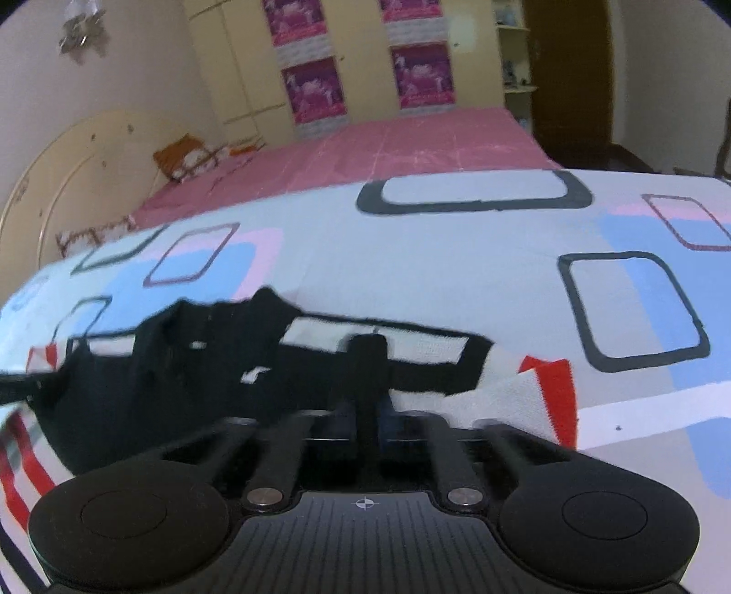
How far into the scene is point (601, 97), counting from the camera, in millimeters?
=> Looks like 1903 millimeters.
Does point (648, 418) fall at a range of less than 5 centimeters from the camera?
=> No
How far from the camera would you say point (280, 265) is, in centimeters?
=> I'd say 28.6 centimeters.
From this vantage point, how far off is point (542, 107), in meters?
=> 2.096 meters or so.
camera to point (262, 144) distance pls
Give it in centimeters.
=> I'd estimate 221.9 centimeters.
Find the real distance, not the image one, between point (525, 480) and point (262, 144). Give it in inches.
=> About 104.3 inches apart.
